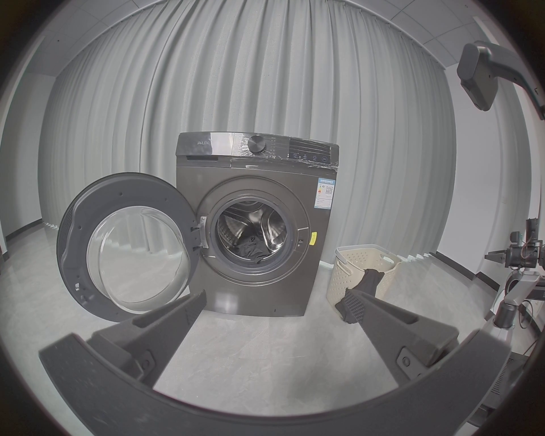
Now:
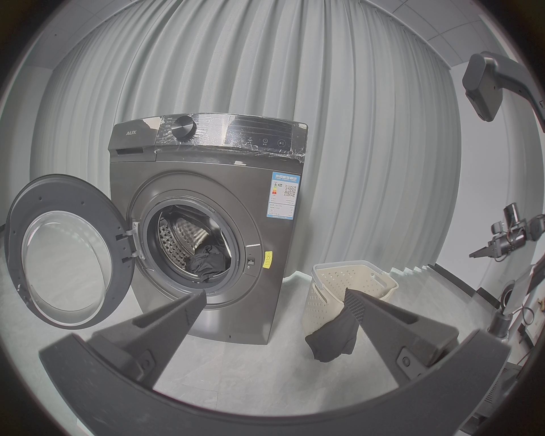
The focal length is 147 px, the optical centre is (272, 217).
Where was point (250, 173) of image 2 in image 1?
[304, 178]
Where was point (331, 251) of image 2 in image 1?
[345, 240]
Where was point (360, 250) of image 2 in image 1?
[369, 239]
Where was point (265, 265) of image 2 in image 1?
[311, 242]
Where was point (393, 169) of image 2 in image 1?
[394, 167]
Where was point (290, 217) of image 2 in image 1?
[329, 208]
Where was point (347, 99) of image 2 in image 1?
[354, 109]
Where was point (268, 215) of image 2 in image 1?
[315, 206]
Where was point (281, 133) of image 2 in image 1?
[324, 152]
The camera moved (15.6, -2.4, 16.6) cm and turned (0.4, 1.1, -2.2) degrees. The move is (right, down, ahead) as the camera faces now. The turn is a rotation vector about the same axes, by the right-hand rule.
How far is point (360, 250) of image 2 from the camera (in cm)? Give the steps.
Match in image 1: (369, 239)
Lens distortion: too large to triangulate
Depth ≈ 104.8 cm
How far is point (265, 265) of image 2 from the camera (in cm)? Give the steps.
Match in image 1: (311, 242)
Lens distortion: small
With the camera's turn undone = (311, 242) rotated by (-0.4, -1.1, 2.2) degrees = (307, 244)
Parallax in x = 307 − 265 = 42 px
Pixels from centre = 307 − 272 = 35 px
Depth = (focal length × move right − pixels from centre × move ahead) / parallax = (147 × 15.6 − 35 × 16.6) / 42 = (2293.2 − 581) / 42 = 1712.2 / 42 = 40.8 cm
